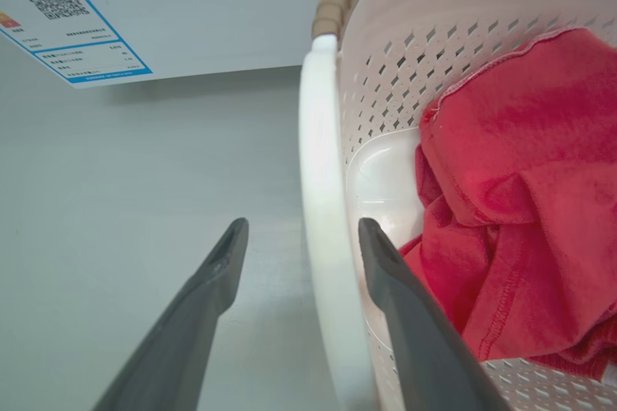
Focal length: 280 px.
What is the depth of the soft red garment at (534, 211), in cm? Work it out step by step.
True span: about 17.2 cm
Edge pixels: (534, 45), (534, 359)
Span in the image = 359 - 45 = 314 px
Distance = focal length * true span / span in the image = 280 * 17.2 / 314 = 15.3 cm
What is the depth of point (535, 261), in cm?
14.3
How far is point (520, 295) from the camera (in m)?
0.149
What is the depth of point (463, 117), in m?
0.171
